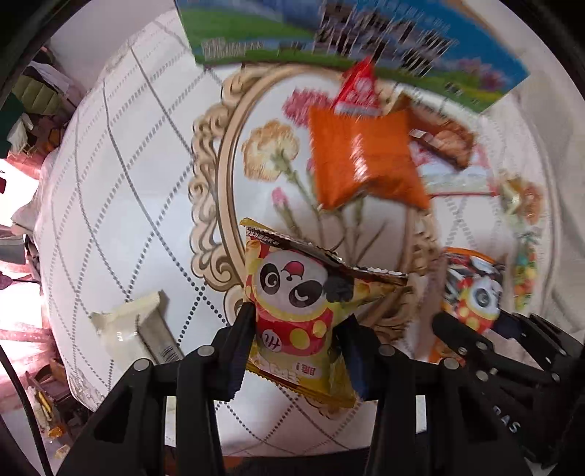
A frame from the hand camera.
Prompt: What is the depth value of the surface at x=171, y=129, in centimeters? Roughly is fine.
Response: 20 cm

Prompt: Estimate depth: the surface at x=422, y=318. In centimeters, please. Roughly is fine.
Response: 20 cm

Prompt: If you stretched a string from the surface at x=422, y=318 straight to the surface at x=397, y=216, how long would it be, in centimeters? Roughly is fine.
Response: 11 cm

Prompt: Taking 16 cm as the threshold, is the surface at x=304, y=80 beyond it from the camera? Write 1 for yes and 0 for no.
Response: 1

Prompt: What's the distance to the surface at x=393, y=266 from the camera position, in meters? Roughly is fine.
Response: 0.21 m

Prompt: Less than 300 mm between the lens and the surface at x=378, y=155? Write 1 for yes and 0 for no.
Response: 1

